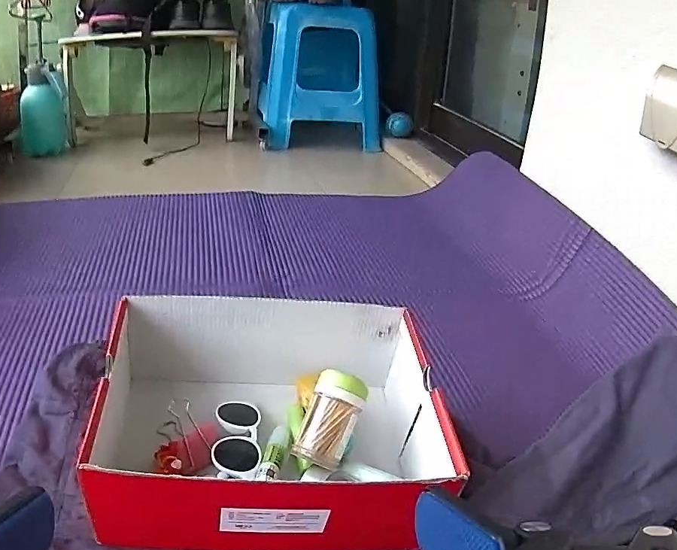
Which has the lower depth value, the spot at pixel (92,350) or the spot at pixel (40,235)? Answer in a sentence.
The spot at pixel (92,350) is closer.
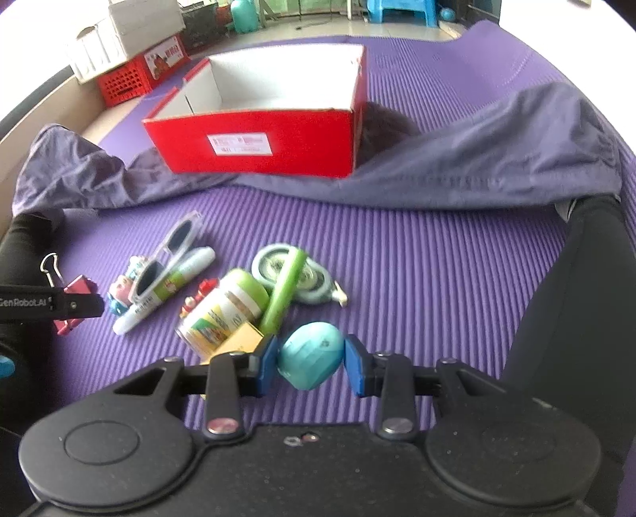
Which has the lower depth value, the spot at pixel (233,104) or the spot at pixel (68,197)? Answer in a sentence.
The spot at pixel (68,197) is closer.
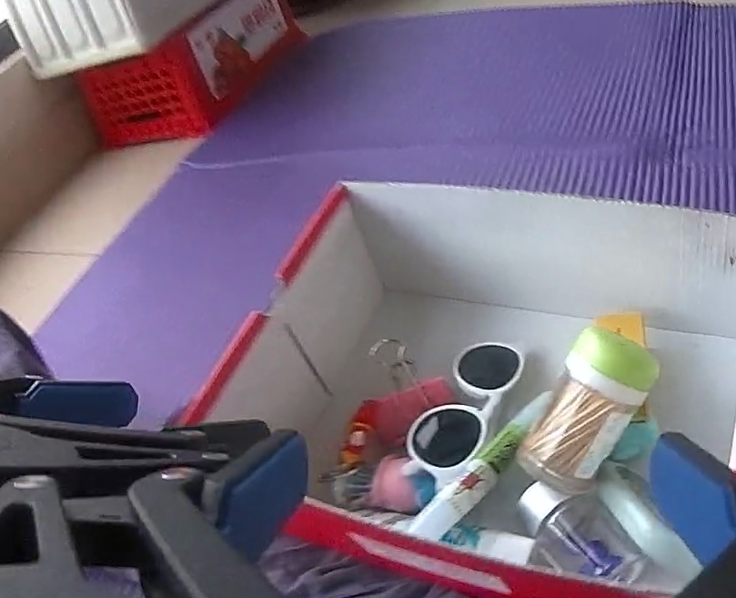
Which has the lower depth value, the spot at pixel (318,258) or the spot at pixel (78,390)? Answer in a sentence.
The spot at pixel (78,390) is closer.
